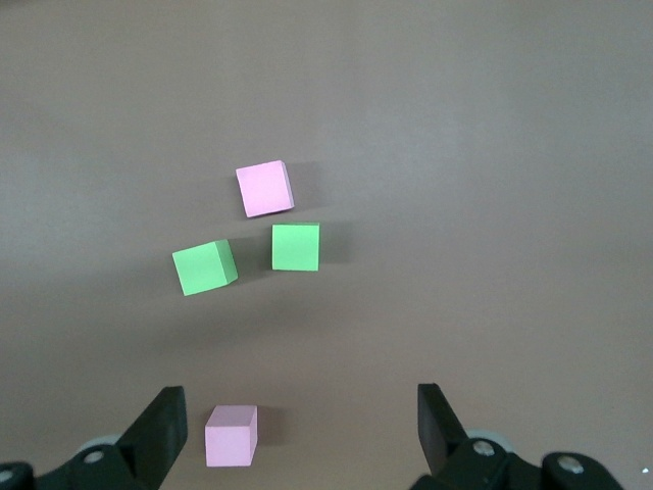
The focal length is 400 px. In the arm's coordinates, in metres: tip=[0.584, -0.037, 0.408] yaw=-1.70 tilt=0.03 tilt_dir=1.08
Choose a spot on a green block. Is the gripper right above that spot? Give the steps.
Green block: at (205, 265)
Where the gripper would land: (326, 257)
Gap right in the image ≈ -0.155 m
Gap up in the image ≈ -0.001 m
Image right, in the arm's axes = (cos(yaw), sin(yaw)) = (cos(-1.70), sin(-1.70)) = (-0.129, -0.992)
Image up, in the arm's axes = (-sin(yaw), cos(yaw)) = (0.992, -0.129)
Move = gap right · image right + gap up · image up = -0.155 · (-0.129, -0.992) + (-0.001) · (0.992, -0.129) = (0.019, 0.154) m
Goal = tip + move = (0.584, -0.037) + (0.019, 0.154) = (0.603, 0.117) m
Distance to move = √(0.019² + 0.154²) = 0.155 m
Lined up (within 0.02 m)? 0.155 ≥ 0.02, so no
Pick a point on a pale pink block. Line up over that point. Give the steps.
Pale pink block: at (232, 426)
Where the gripper would land: (326, 257)
Gap right in the image ≈ -0.133 m
Gap up in the image ≈ -0.227 m
Image right, in the arm's axes = (cos(yaw), sin(yaw)) = (cos(-1.70), sin(-1.70)) = (-0.129, -0.992)
Image up, in the arm's axes = (-sin(yaw), cos(yaw)) = (0.992, -0.129)
Move = gap right · image right + gap up · image up = -0.133 · (-0.129, -0.992) + (-0.227) · (0.992, -0.129) = (-0.208, 0.161) m
Goal = tip + move = (0.584, -0.037) + (-0.208, 0.161) = (0.376, 0.124) m
Distance to move = √((-0.208)² + 0.161²) = 0.263 m
Lined up already (within 0.02 m)? 0.263 ≥ 0.02, so no
